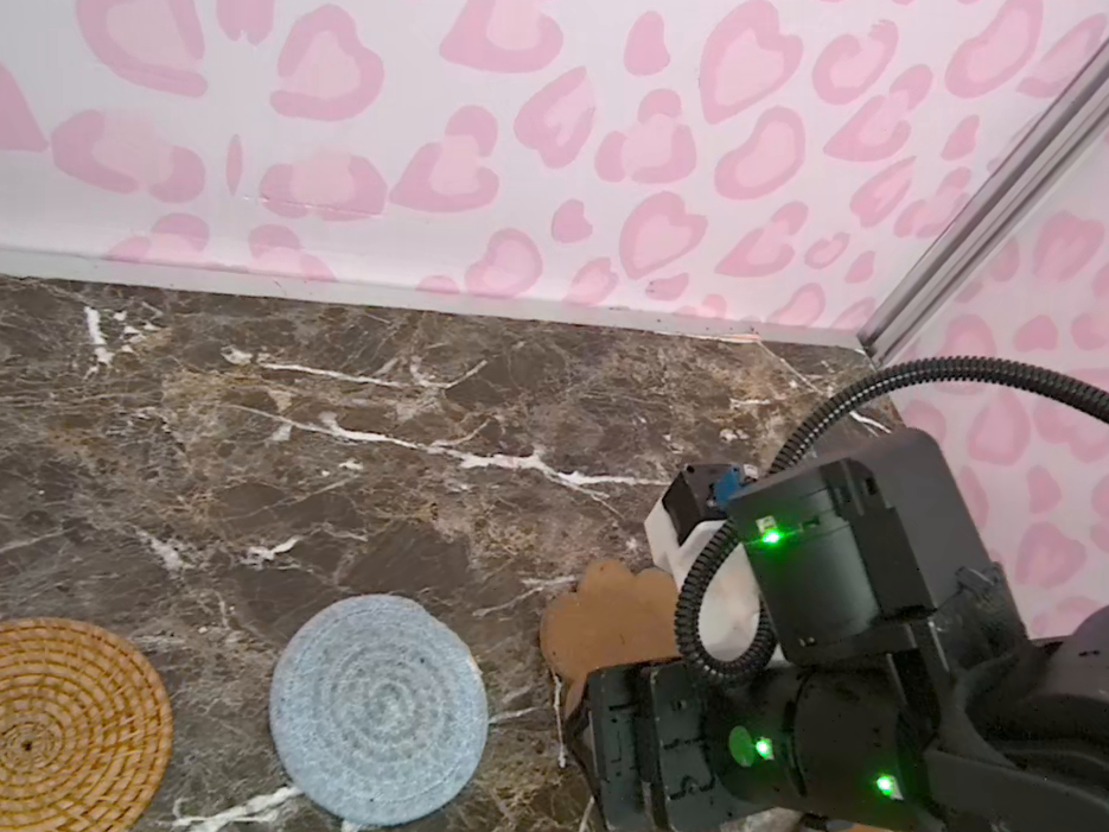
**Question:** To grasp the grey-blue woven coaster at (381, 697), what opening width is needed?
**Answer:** 10.6 cm, roughly.

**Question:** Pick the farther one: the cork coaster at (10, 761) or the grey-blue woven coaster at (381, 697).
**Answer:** The grey-blue woven coaster is further.

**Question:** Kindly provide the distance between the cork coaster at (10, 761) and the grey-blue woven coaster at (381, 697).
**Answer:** Around 14.8 cm, point to point.

